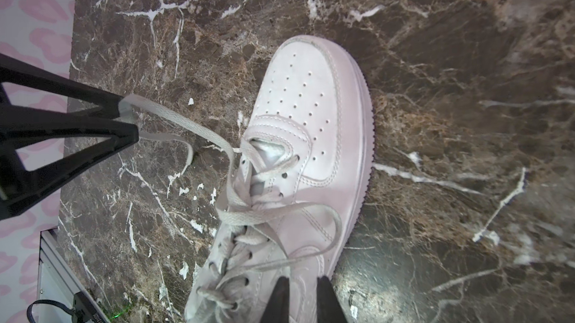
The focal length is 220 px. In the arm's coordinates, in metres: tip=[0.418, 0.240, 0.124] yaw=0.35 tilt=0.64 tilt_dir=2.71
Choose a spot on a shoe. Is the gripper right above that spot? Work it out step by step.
Shoe: pixel (289, 203)
Where the gripper would land: (350, 231)
Offset right in the picture ≈ -0.031 m
Offset up in the picture ≈ 0.022 m
Picture right, in the arm's axes = (cos(yaw), sin(yaw)) = (cos(0.35), sin(0.35)) = (0.939, 0.343)
Picture up, in the arm's axes = (-sin(yaw), cos(yaw)) = (-0.343, 0.939)
Move = offset right × picture right + offset up × picture up = -0.031 × (0.939, 0.343) + 0.022 × (-0.343, 0.939) = (-0.037, 0.010) m
Target = tip + move = (0.418, 0.240) + (-0.037, 0.010) = (0.381, 0.250) m
Length of the move = √((-0.037)² + 0.010²) = 0.038 m
Lined up (within 0.02 m)? 0.038 ≥ 0.02, so no
